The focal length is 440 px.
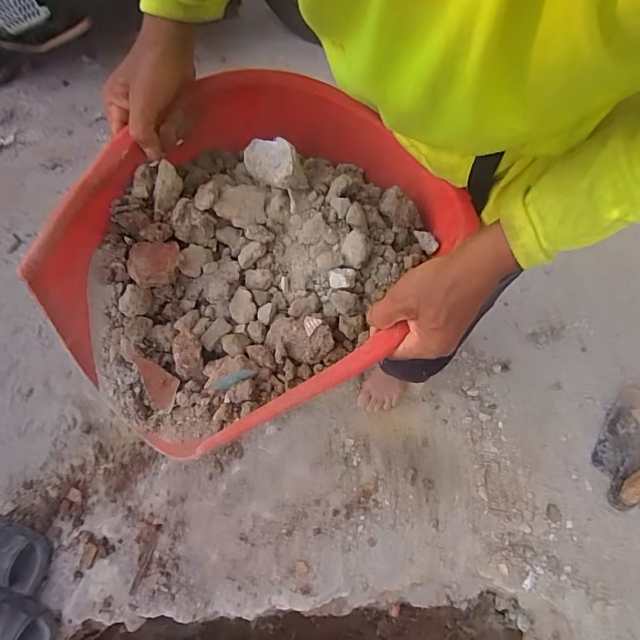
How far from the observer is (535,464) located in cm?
99.1

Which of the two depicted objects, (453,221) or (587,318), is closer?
(453,221)

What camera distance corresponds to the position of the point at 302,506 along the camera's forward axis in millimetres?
993

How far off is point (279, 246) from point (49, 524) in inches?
37.86

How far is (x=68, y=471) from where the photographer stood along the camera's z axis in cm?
104.3

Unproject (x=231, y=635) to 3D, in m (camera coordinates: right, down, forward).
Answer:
(-0.280, 0.998, 1.330)

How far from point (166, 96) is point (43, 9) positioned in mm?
1208

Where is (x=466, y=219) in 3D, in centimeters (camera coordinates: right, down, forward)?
(15.5, -10.5, 46.6)

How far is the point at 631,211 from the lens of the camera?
30.4cm

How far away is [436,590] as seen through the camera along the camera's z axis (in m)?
0.97

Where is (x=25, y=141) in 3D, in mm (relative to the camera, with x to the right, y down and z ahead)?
(-920, -556, 1388)

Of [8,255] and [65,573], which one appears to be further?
[8,255]

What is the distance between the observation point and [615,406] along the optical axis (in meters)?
1.01

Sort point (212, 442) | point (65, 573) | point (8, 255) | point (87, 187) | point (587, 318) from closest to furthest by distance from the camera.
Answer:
point (212, 442), point (87, 187), point (65, 573), point (587, 318), point (8, 255)

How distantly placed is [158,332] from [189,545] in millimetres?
705

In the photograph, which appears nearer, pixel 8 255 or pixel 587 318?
pixel 587 318

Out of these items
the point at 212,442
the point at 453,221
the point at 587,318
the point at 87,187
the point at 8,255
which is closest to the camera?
the point at 212,442

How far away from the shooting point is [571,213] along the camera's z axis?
12.29 inches

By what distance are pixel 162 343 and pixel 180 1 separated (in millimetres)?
318

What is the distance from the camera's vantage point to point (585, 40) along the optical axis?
19.3 centimetres

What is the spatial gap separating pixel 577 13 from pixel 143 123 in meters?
0.36

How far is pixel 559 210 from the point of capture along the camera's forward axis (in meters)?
0.31

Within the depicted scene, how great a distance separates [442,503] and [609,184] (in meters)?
0.86
